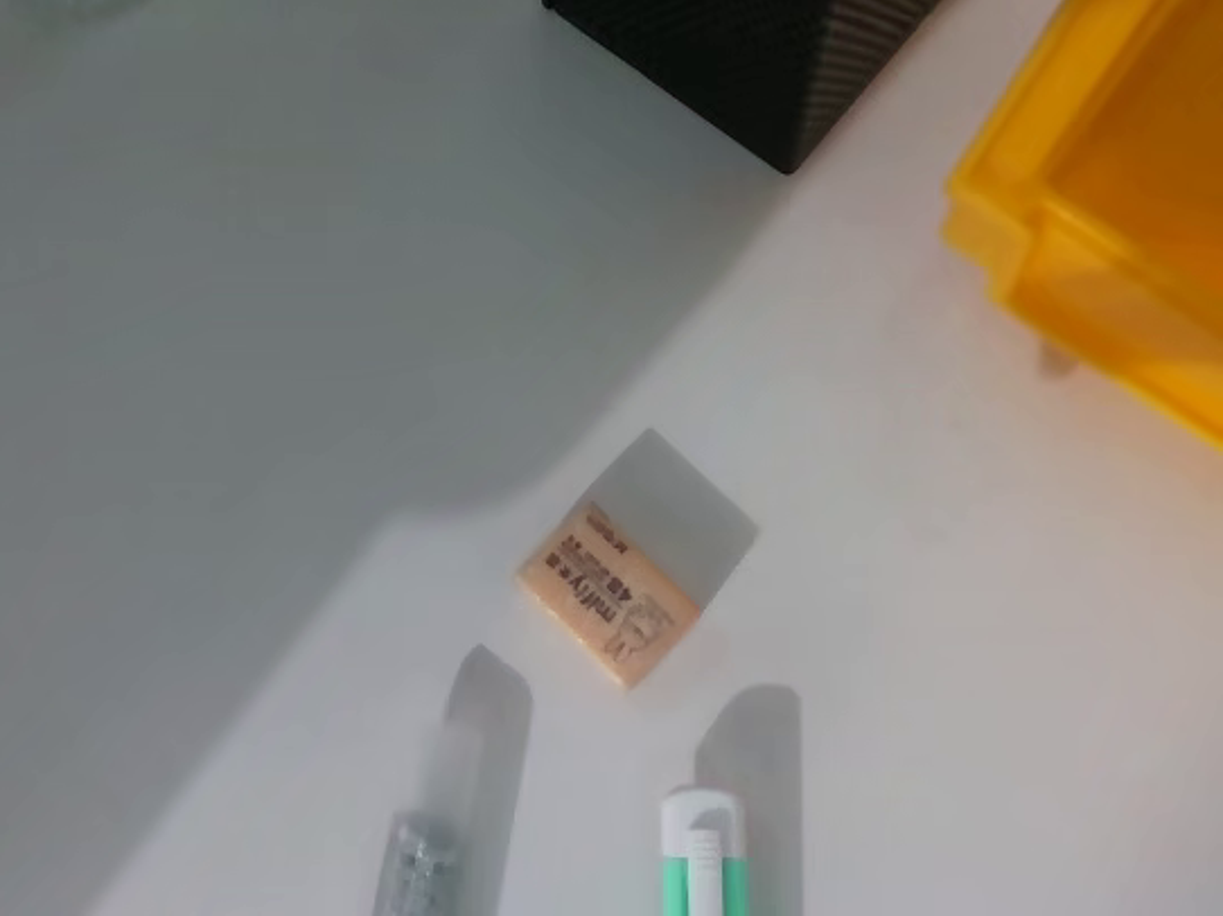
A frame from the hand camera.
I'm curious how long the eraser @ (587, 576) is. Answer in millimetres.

about 31 mm

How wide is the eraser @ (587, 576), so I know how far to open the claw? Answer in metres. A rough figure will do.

about 0.02 m

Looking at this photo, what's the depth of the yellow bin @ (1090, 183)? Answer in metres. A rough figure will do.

about 0.29 m

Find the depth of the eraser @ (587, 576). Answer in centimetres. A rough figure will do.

about 26 cm

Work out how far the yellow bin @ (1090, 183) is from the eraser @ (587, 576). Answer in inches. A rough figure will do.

about 5 in

